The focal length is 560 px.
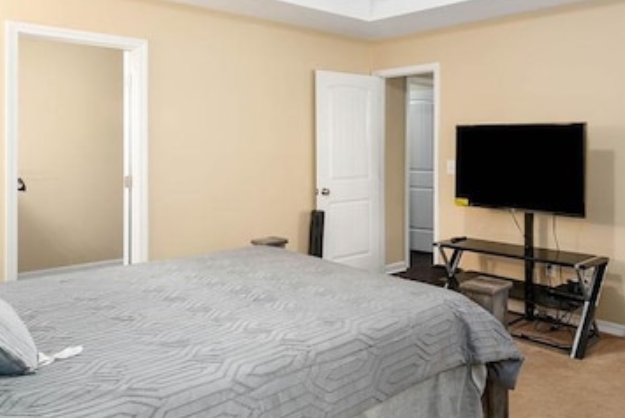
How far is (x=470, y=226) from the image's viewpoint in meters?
4.76

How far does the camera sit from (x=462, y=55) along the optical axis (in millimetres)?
4660

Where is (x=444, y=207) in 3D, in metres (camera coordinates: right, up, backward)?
(1.22, 0.02, -5.01)

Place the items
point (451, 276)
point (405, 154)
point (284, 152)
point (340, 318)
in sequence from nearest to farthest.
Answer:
1. point (340, 318)
2. point (451, 276)
3. point (284, 152)
4. point (405, 154)

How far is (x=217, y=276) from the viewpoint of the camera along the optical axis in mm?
2649

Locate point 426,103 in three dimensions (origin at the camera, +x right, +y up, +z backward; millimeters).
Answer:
(1463, 1352, -6886)

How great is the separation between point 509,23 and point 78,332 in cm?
380

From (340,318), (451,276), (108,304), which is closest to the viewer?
(340,318)

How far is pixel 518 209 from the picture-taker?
155 inches

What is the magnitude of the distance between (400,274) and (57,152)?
3.58 meters

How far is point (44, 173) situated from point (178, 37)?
2.40 m

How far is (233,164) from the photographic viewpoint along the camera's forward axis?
15.6 ft

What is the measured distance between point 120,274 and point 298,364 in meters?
1.43

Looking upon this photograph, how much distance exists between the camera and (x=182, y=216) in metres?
4.51

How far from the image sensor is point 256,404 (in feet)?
4.82

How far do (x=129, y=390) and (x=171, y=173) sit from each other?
3.17 m

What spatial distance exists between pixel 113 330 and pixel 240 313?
1.26 ft

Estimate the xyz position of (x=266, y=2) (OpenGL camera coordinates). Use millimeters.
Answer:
(-335, 1556, -4183)

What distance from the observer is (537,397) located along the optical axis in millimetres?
2970

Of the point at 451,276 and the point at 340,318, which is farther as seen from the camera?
the point at 451,276

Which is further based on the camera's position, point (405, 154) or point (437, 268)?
point (405, 154)

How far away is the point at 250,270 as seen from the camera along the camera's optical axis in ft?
8.94

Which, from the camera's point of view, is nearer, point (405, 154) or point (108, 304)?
point (108, 304)
